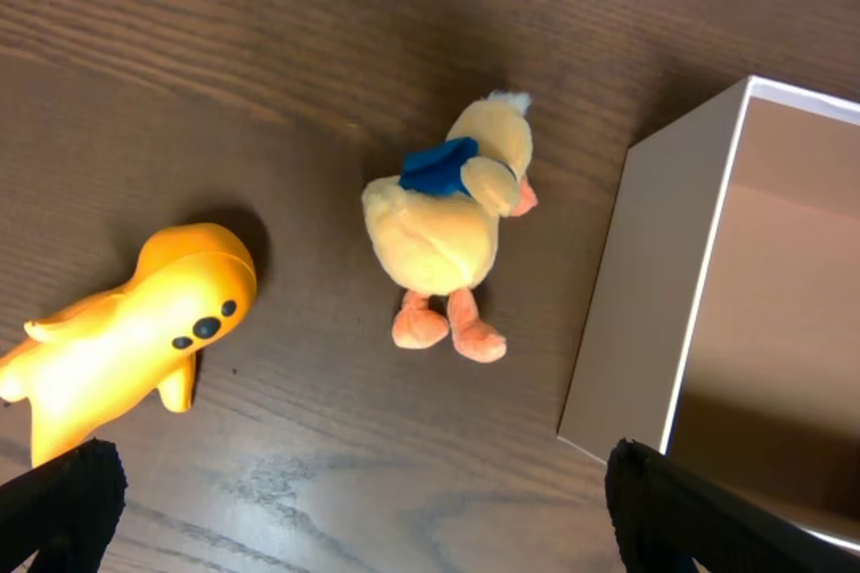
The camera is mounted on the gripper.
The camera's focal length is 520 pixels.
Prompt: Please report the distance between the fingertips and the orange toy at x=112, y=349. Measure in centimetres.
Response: 19.2

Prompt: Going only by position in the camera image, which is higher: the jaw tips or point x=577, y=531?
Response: the jaw tips

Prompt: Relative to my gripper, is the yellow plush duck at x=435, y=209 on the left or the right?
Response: right

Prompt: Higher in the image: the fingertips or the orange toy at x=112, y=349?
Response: the orange toy at x=112, y=349

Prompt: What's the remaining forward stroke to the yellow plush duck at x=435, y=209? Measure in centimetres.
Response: 17.7

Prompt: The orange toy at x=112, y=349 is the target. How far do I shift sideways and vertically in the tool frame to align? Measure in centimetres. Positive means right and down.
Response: -11.8, 6.4

